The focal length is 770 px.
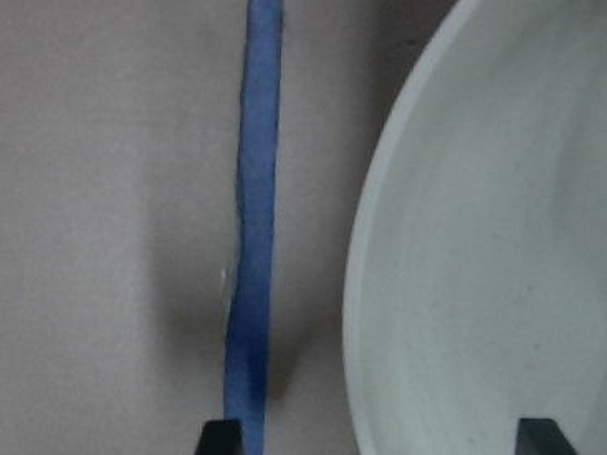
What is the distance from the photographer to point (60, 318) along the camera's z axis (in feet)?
0.61

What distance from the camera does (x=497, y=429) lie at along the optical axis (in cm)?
19.3

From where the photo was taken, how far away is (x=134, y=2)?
176 mm

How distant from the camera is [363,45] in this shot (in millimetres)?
177

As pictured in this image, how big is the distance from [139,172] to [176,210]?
1.2cm

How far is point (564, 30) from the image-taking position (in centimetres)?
17.7

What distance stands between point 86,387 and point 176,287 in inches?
1.35

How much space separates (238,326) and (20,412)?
5.9 centimetres

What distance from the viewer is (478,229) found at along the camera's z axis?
18.4cm

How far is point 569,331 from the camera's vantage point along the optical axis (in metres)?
0.19

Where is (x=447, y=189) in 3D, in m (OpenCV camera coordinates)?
(0.034, -0.009, 0.182)

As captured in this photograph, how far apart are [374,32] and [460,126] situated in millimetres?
29

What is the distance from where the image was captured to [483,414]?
0.19 meters

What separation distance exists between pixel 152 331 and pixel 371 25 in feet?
0.29

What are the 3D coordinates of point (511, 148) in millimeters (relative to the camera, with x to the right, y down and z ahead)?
(49, -19, 181)

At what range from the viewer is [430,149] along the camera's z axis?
0.562 ft

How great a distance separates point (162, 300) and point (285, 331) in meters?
0.03

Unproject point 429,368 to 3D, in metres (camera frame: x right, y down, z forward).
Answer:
(0.031, 0.035, 0.188)
